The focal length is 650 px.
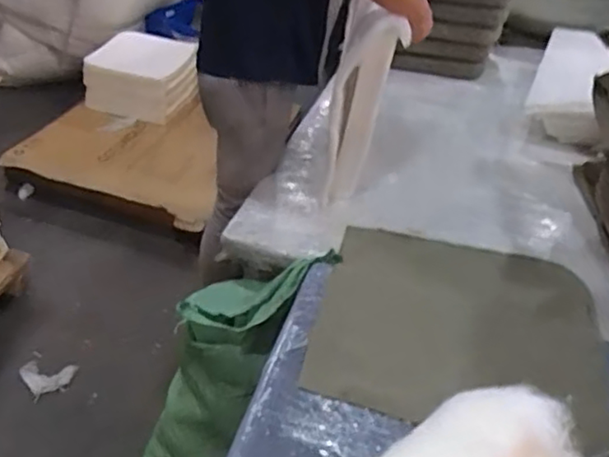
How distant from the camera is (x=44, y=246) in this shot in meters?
2.213

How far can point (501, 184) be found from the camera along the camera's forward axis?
1.651 meters

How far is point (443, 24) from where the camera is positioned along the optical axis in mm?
2142

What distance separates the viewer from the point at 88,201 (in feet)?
7.920

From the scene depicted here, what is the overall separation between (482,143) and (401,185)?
1.311 feet

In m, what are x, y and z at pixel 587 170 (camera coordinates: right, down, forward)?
(0.682, -0.145, 1.689)

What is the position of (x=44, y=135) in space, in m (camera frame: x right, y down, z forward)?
(-1.130, -0.403, 2.663)

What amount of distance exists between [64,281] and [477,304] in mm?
1451

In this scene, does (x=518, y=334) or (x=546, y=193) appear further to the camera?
(x=546, y=193)

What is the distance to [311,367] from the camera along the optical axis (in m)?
1.040

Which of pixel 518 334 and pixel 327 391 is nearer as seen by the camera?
pixel 327 391

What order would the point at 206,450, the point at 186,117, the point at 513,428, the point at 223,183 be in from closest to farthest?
the point at 513,428 → the point at 206,450 → the point at 223,183 → the point at 186,117

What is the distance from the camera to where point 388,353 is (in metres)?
1.068

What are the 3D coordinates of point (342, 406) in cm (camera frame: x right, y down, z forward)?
(5.3, 26.7, 99.1)

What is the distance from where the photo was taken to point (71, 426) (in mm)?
1611

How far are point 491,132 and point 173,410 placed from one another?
3.853ft

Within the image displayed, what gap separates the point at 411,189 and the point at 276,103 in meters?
0.392

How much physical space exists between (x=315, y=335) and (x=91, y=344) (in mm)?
1079

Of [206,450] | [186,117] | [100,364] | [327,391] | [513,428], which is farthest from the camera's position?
[186,117]

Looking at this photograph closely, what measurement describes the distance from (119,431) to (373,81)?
1.045 m

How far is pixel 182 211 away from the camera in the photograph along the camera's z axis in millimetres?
2336

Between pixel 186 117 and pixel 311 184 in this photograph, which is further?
pixel 186 117

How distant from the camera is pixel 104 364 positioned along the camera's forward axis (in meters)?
1.863
